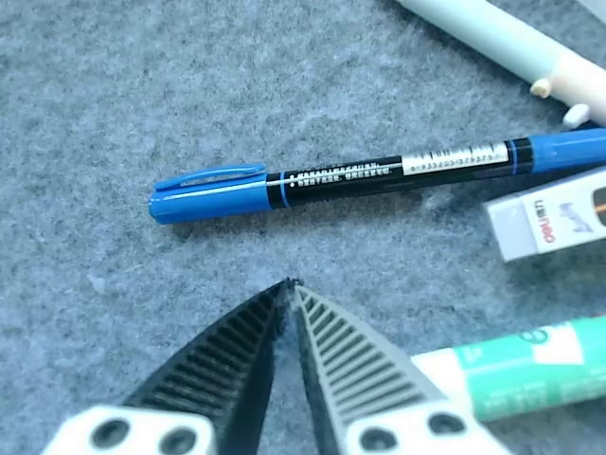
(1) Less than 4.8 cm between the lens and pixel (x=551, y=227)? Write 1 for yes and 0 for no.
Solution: 0
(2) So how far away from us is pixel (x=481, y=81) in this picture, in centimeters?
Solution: 13.2
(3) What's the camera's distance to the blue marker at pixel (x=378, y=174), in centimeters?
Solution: 12.6
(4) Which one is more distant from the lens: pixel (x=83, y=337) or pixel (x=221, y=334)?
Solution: pixel (x=83, y=337)
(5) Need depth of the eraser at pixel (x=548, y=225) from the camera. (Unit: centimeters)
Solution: 11.2
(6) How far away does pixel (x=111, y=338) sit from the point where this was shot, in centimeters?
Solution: 14.2
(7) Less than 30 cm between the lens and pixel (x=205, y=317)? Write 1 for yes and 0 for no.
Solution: 1
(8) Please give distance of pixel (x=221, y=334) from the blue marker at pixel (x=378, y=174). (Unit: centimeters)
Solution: 6.3
